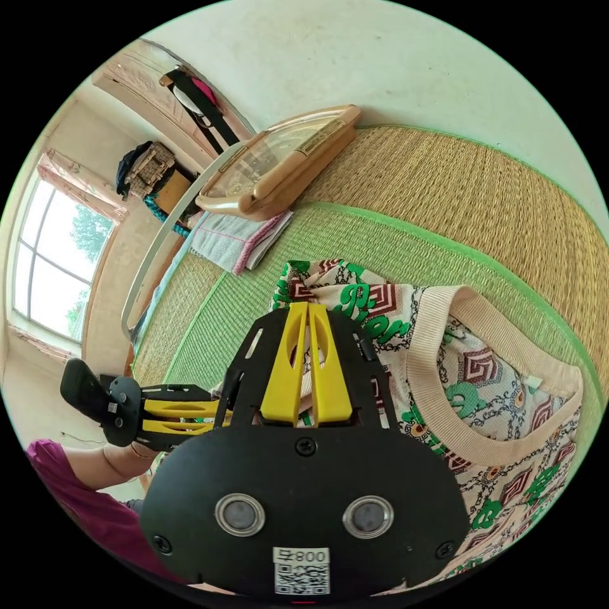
(1) From the camera, how far is the point at column 290, row 163, in mm? Number only.
Solution: 222
(2) Need to know if the point at column 304, row 235 is further from the camera than the point at column 369, row 315. Answer yes or no.
Solution: Yes.
(3) Using depth, how far is the point at column 199, row 336 from the point at column 304, row 235, in mm? Number only.
Solution: 273
(4) Depth of the point at column 266, row 380 from the viewer, in mm? Number only.
Solution: 71
(5) how far is it the point at column 290, row 163 to the point at column 333, row 222
I need it in mm. Number only.
Solution: 120
(6) Depth of the point at column 199, row 336 from the viewer, in mm? Number only.
Solution: 319
(7) Estimate the extra distance from the camera to the point at column 187, row 316 compared with the point at column 333, row 222. I need it in mm. Number only.
Solution: 138
